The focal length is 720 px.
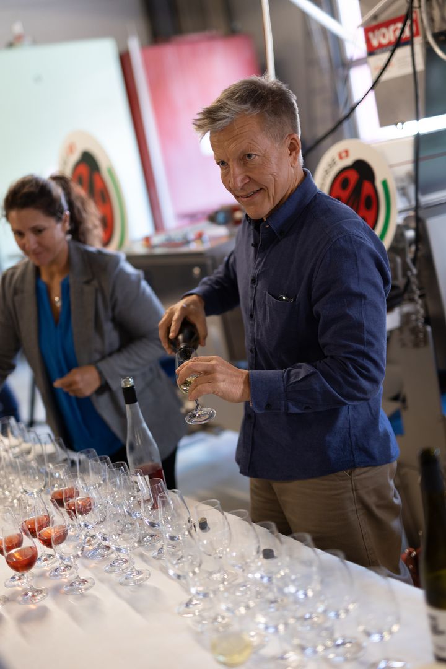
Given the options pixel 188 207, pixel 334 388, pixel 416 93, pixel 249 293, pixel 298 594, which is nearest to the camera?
pixel 298 594

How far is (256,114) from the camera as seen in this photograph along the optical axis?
5.24 ft

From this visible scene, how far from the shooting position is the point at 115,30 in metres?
7.19

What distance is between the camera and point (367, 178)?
2.73 metres

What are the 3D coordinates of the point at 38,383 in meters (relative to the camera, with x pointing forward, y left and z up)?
(2.63, 0.68, -0.18)

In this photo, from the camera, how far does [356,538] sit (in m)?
1.73

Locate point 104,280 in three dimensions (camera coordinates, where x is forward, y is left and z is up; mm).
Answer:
(2547, 419, 189)

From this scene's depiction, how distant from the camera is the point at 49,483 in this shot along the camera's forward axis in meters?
1.87

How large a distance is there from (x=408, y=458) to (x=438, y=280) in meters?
0.72

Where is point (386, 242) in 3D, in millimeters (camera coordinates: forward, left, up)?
(2656, -601, 339)

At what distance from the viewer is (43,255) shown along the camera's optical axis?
8.23ft

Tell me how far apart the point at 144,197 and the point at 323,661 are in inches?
236

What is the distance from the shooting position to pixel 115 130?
254 inches

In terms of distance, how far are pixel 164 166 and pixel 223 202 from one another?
2.09 ft

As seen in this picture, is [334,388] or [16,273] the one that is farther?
[16,273]

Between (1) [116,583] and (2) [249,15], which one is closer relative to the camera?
(1) [116,583]

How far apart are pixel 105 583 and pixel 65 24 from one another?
21.7 feet

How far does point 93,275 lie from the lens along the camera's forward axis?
8.44ft

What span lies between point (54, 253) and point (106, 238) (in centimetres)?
194

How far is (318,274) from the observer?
1563mm

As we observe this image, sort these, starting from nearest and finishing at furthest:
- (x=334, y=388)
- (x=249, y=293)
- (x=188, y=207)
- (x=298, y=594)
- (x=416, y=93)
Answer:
1. (x=298, y=594)
2. (x=334, y=388)
3. (x=249, y=293)
4. (x=416, y=93)
5. (x=188, y=207)

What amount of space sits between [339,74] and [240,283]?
4202 mm

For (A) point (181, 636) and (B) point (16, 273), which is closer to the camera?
(A) point (181, 636)
